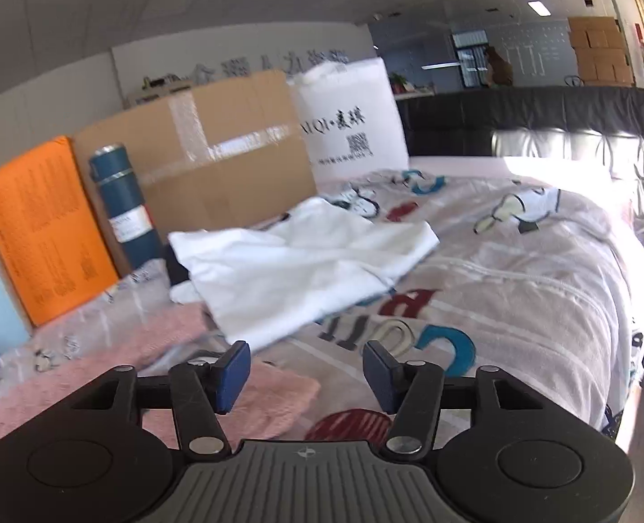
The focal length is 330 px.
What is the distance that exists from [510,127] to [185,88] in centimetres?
334.9

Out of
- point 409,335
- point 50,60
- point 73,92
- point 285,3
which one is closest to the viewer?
point 409,335

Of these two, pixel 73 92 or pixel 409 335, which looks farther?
pixel 73 92

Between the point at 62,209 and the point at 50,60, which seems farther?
the point at 50,60

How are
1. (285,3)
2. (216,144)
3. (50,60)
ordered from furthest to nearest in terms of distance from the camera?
(285,3)
(50,60)
(216,144)

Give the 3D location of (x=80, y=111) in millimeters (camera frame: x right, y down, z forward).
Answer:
(-2723, -1742, 2820)

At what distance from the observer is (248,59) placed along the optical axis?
3955mm

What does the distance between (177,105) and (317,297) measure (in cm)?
44.0

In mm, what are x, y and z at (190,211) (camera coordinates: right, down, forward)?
(-226, -87, 547)

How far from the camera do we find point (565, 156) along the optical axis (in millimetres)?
1086

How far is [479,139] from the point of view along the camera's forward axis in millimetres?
1440

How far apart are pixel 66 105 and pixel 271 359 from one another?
13.776 feet

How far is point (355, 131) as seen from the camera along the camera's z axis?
68.2 centimetres

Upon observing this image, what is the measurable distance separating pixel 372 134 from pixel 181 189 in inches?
16.07

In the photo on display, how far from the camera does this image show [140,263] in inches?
17.92

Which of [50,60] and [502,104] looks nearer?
[502,104]

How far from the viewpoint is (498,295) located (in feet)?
0.69

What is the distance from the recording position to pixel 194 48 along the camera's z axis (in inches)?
136.05

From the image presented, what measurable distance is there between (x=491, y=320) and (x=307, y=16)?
17.905 feet

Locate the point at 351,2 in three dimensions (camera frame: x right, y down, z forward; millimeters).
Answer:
(485, -3746, 3798)

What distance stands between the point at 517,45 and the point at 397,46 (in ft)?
7.34

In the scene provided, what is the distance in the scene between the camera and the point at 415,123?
1745 millimetres

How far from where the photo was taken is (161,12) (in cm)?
254.3
